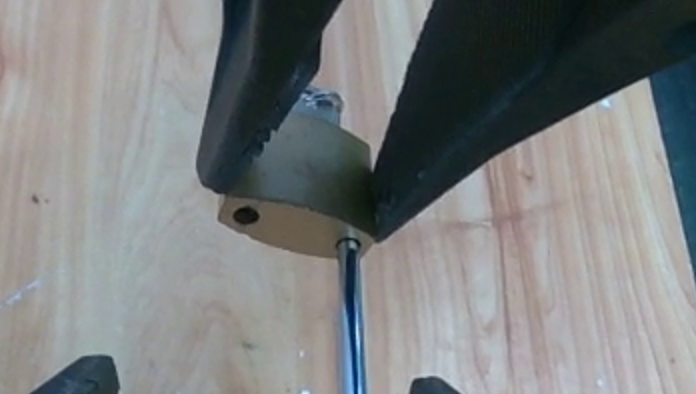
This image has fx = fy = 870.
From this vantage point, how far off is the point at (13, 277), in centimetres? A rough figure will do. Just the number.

28

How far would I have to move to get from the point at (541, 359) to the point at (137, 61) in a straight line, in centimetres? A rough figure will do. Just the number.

18

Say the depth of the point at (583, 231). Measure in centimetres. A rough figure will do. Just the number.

32

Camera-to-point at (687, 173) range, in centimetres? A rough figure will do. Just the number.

35

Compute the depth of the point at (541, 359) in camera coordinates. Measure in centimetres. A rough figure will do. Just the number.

29

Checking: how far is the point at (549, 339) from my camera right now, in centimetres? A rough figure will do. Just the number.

29

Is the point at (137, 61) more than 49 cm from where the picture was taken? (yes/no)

no

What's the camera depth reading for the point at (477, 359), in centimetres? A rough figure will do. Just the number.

29

